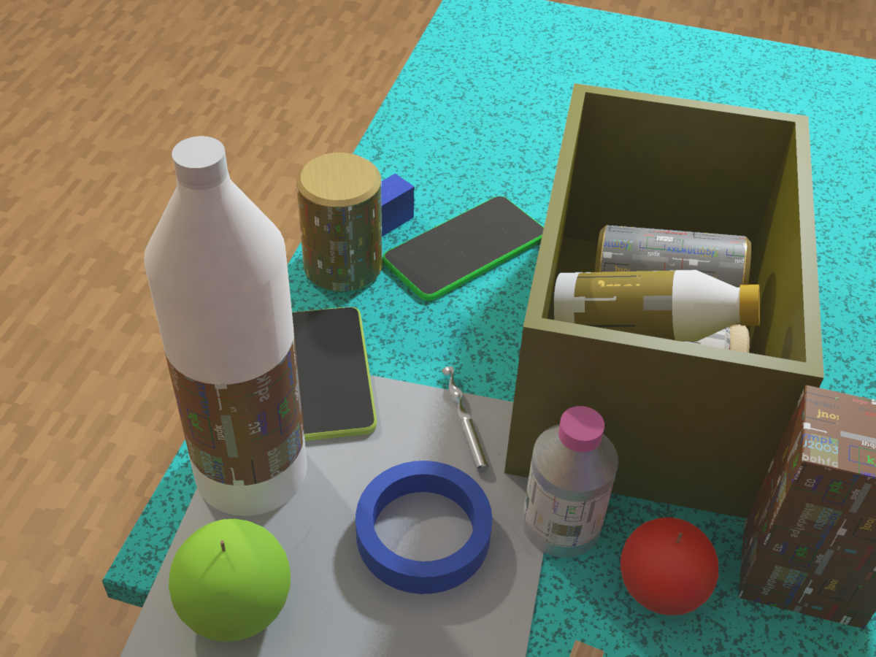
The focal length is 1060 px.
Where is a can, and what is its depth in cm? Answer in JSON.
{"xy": [340, 221], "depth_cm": 91.1}
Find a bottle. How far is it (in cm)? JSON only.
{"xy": [655, 303], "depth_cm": 76.5}
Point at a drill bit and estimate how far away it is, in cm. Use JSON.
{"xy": [466, 423], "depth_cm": 86.1}
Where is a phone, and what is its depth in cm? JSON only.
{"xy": [333, 374], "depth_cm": 89.7}
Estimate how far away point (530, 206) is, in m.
1.071
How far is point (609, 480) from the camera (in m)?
0.735
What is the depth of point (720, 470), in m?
0.784
